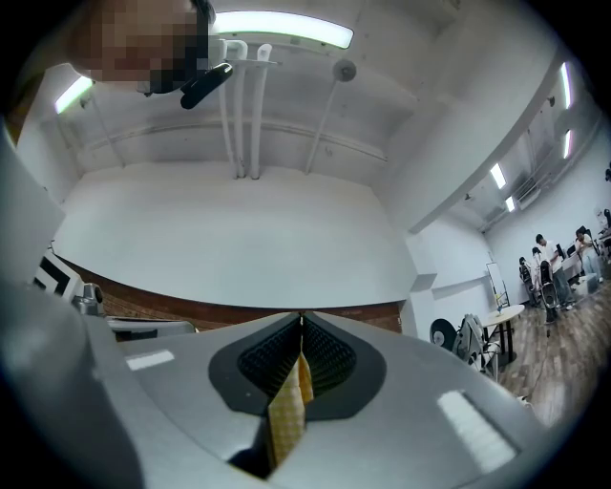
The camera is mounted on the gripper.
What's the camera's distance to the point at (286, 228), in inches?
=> 52.6 in
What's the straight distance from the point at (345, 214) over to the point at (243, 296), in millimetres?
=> 1331 mm
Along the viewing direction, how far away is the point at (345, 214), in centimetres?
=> 162.2 cm
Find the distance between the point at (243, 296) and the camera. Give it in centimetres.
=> 97.2 cm
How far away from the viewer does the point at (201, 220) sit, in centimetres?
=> 116.4 cm
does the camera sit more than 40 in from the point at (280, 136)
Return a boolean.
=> true
